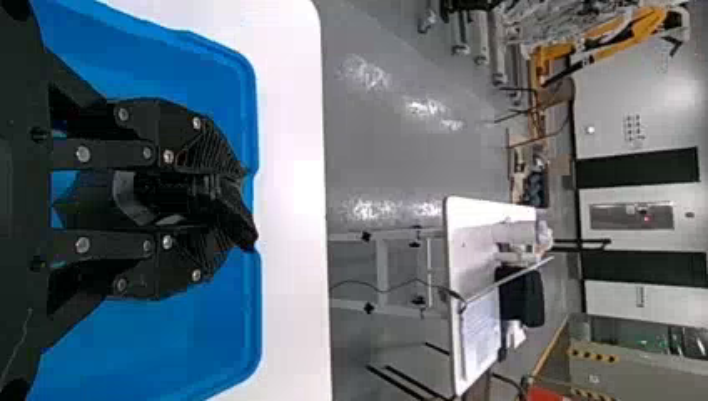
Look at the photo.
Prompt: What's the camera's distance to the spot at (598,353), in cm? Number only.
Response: 649.5

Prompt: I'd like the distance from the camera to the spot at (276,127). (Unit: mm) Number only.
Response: 491

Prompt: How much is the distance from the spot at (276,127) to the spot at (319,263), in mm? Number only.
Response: 207

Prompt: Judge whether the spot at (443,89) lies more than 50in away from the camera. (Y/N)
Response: Y.

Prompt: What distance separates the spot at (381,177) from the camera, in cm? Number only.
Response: 213.1

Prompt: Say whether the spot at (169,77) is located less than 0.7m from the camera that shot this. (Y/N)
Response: Y.

